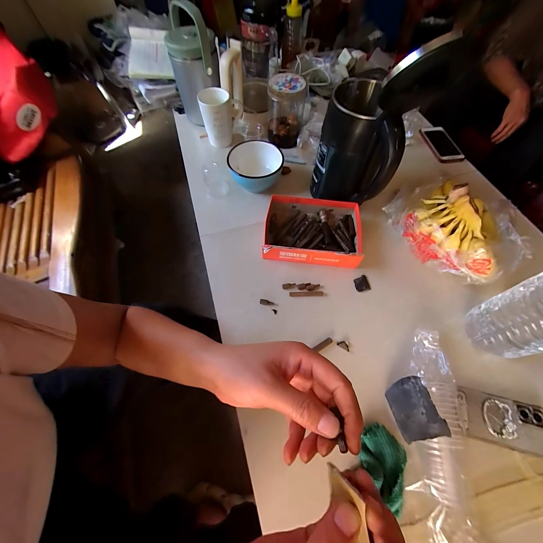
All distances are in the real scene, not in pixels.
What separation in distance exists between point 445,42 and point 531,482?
2.006 ft

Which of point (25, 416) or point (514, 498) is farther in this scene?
point (514, 498)

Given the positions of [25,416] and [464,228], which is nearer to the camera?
[25,416]

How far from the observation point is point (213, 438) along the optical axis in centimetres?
81.7

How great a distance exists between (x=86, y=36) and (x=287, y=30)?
1178 millimetres

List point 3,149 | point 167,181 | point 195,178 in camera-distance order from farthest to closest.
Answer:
point 167,181
point 3,149
point 195,178

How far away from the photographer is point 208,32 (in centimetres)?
65.4

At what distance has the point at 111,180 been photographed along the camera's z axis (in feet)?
3.750

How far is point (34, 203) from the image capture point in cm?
80.6

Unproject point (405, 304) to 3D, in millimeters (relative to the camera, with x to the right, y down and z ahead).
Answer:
(280, 68, 502)

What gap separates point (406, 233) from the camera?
0.514 m

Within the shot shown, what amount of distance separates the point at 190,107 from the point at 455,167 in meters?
0.798

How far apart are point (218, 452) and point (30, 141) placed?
116.6 cm

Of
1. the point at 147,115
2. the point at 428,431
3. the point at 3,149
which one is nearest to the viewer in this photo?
the point at 428,431

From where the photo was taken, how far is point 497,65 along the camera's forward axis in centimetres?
76.6

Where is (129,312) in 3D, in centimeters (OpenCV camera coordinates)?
(-20.0, 5.8, 33.9)

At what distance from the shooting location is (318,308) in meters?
0.490

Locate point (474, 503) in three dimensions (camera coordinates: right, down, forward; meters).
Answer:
(0.296, 0.338, 0.352)

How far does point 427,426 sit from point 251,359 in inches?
12.26

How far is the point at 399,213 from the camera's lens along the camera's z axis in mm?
531

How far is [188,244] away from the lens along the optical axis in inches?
43.97

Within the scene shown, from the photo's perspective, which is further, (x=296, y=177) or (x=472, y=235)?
(x=296, y=177)

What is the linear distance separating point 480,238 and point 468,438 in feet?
1.096
